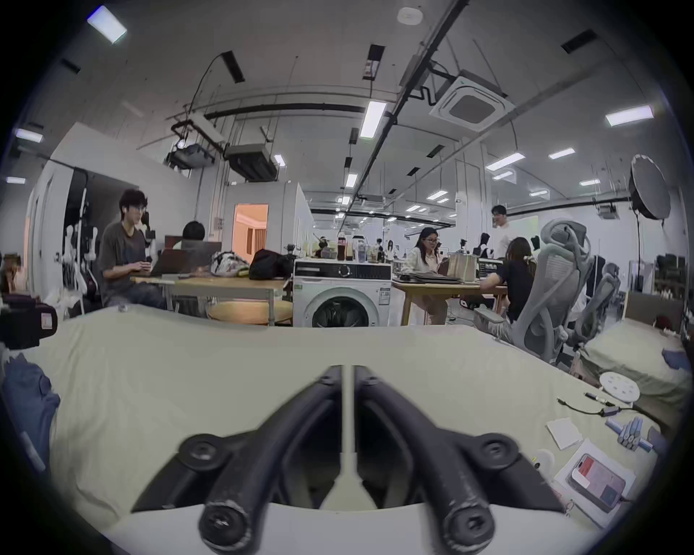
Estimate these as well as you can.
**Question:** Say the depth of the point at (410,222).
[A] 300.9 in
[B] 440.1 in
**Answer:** [A] 300.9 in

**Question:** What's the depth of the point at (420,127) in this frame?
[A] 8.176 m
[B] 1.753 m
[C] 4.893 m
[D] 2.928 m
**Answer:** [C] 4.893 m

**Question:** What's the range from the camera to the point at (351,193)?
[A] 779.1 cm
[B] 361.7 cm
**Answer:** [A] 779.1 cm

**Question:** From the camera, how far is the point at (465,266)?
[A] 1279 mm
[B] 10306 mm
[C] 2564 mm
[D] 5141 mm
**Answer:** [A] 1279 mm

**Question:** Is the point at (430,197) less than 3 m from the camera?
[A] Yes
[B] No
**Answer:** [B] No

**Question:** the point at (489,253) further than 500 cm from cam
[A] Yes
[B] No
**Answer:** [B] No

